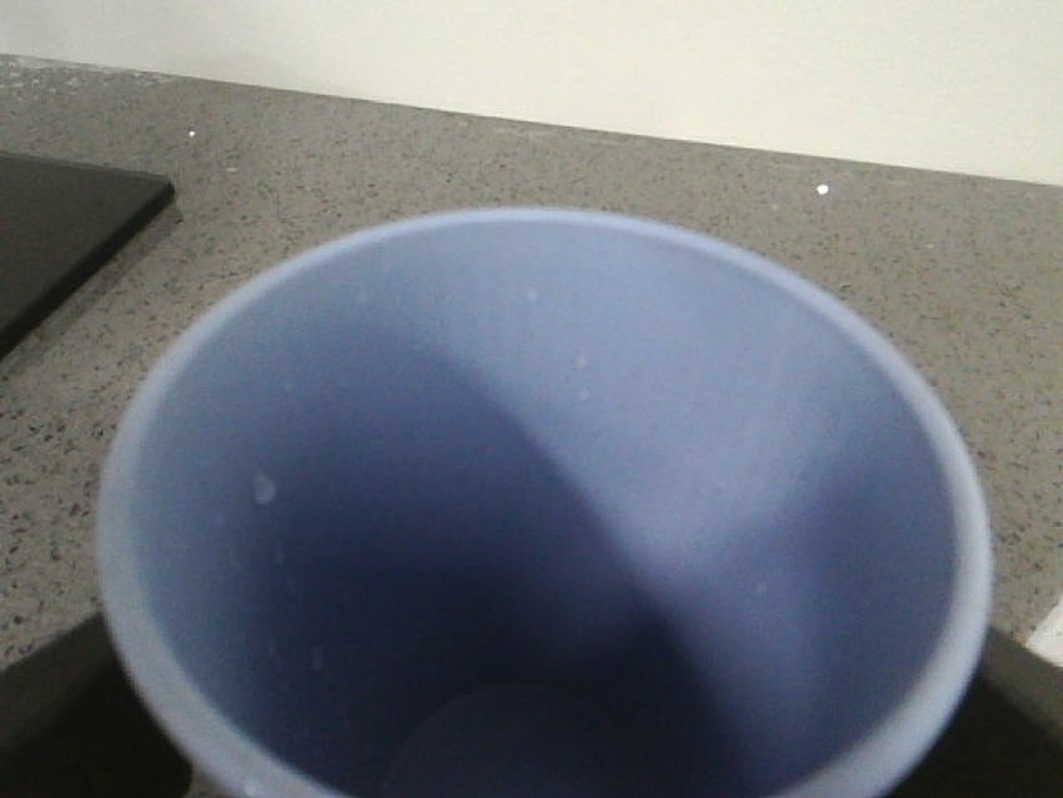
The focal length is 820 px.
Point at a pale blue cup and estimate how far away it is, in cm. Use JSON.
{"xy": [515, 502], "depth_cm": 11.9}
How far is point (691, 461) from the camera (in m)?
0.110
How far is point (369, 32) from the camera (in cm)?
37.5
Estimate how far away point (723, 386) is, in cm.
10.3
